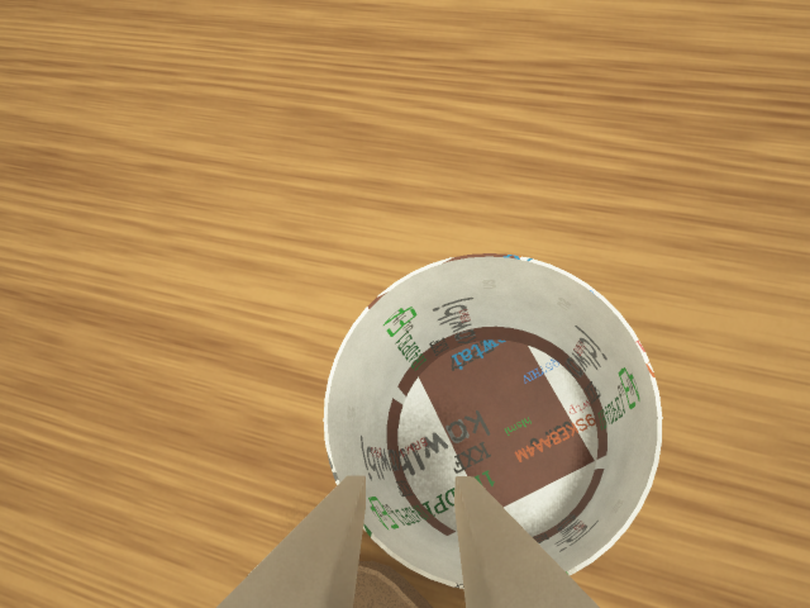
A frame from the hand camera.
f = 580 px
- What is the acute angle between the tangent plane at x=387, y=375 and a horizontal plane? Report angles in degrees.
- 85°
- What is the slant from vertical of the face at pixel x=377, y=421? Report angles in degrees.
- 5°
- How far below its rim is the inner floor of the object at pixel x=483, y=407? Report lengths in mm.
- 93 mm
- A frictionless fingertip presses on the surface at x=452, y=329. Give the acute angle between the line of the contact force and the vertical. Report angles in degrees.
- 85°
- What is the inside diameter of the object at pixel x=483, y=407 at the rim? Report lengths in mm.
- 110 mm
